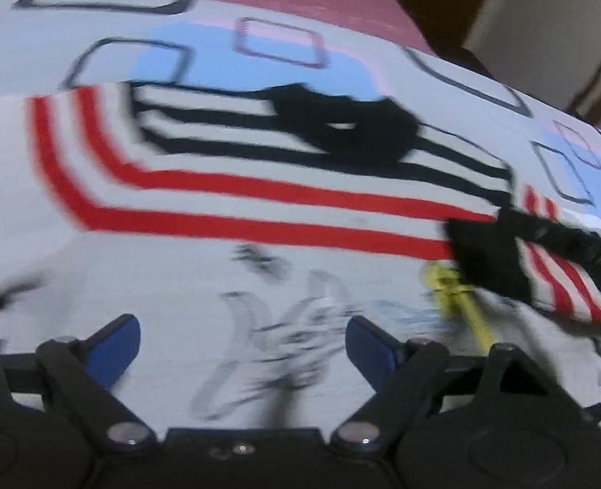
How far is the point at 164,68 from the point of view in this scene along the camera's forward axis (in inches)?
13.43

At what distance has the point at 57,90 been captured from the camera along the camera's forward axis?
0.282m

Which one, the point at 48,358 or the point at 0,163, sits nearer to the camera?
the point at 48,358

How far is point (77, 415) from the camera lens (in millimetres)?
60

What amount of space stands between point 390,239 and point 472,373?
0.201 metres

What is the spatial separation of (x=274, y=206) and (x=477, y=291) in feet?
0.553

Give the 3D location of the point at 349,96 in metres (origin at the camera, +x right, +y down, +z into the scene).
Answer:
(0.054, -0.152, 0.386)

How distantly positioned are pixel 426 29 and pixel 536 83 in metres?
1.115

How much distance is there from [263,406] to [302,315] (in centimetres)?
5.9

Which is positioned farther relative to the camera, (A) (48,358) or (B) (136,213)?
(B) (136,213)

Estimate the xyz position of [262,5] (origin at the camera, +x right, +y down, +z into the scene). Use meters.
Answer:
(-0.103, -0.783, 1.120)

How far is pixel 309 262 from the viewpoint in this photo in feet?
0.820

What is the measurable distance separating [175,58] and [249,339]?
11.84 inches

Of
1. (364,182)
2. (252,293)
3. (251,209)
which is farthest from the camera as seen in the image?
(364,182)

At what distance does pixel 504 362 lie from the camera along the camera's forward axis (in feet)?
0.283

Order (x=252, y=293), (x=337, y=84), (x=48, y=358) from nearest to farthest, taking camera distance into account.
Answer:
1. (x=48, y=358)
2. (x=252, y=293)
3. (x=337, y=84)

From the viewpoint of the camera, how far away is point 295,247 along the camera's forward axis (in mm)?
253

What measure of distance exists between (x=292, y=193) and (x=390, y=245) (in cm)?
8.1

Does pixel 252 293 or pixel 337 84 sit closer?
pixel 252 293

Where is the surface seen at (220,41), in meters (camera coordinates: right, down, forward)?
(-0.086, -0.233, 0.403)

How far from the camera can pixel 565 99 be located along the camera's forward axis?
2.205 metres

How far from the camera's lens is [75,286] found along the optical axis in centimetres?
18.4

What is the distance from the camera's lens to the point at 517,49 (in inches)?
103.65
